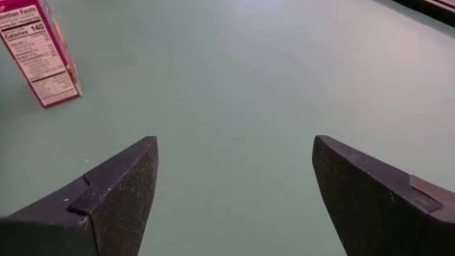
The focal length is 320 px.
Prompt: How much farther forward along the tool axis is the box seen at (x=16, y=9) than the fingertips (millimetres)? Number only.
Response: 191

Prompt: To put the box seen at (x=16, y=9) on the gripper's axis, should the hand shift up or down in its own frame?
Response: up

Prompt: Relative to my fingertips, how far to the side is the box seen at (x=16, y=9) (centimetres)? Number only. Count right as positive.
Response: -18.3

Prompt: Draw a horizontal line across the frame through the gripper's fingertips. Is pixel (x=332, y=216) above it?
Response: no

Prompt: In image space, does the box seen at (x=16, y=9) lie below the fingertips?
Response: no

